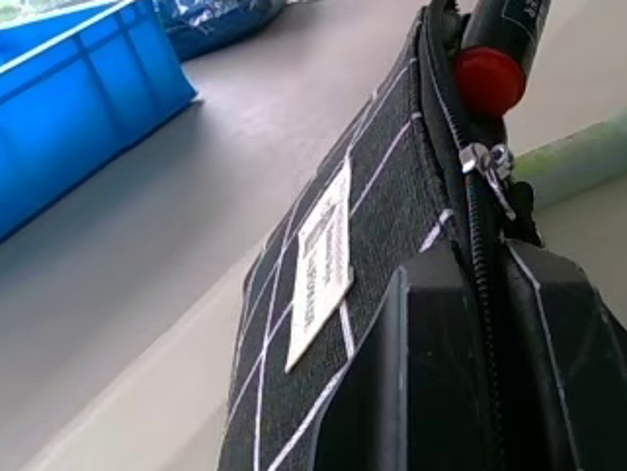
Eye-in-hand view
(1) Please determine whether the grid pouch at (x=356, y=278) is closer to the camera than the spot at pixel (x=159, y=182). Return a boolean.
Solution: true
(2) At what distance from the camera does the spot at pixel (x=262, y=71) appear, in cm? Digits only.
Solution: 58.6
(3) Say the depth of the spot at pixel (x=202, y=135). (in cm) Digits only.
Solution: 50.4
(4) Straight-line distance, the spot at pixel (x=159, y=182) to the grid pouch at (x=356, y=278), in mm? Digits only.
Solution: 333
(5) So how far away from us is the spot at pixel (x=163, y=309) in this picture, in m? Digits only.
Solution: 0.326
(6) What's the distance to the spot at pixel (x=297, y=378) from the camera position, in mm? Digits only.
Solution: 150
